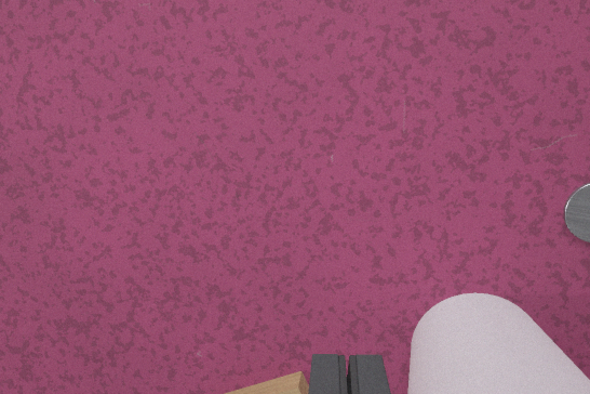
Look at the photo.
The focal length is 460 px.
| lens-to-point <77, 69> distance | 0.20 m |
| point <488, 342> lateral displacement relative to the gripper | right 0.05 m |
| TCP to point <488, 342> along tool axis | 0.03 m |
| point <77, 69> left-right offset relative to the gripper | left 0.11 m |
